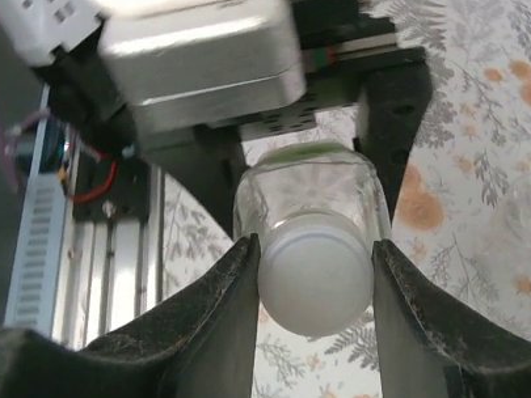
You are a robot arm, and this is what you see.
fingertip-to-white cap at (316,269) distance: 0.012 m
